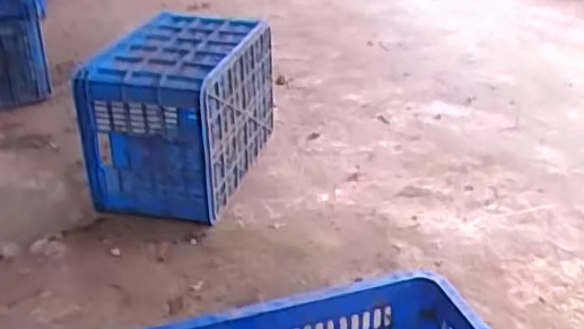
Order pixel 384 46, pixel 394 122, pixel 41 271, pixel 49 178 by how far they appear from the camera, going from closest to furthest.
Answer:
pixel 41 271
pixel 49 178
pixel 394 122
pixel 384 46

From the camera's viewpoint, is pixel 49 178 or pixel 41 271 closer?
pixel 41 271

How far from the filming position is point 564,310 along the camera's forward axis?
131.7 centimetres

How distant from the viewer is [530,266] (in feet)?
4.685

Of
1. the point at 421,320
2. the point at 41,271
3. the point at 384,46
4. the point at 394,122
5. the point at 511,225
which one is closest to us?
the point at 421,320

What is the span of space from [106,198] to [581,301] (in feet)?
3.539

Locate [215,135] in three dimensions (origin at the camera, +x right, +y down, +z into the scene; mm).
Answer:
(-174, -67, 1557)

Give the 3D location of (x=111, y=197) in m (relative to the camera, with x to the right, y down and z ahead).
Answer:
(-0.435, 0.079, 1.656)

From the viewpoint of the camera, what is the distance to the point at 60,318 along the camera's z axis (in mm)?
1317

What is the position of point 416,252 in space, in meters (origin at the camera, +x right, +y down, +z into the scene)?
(0.270, 0.191, 1.489)

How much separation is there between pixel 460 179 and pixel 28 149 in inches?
47.40

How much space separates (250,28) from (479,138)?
771 mm

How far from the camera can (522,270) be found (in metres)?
1.418

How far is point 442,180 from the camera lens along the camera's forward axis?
5.880 feet

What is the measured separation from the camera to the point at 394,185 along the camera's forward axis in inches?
70.51

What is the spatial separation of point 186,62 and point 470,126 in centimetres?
93.0

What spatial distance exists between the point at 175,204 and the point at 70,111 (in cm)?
85.8

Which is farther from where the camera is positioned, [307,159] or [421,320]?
[307,159]

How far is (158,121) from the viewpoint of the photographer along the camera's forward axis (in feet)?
5.026

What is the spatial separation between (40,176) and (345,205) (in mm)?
794

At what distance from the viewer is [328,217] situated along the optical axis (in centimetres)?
163.7

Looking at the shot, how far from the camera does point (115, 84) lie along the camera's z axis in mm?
1530

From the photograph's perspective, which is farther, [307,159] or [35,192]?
[307,159]
